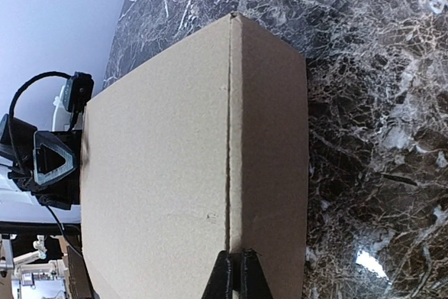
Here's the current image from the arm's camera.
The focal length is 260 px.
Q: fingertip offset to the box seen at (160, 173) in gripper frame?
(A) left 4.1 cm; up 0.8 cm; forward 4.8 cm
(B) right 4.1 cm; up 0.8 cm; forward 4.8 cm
A
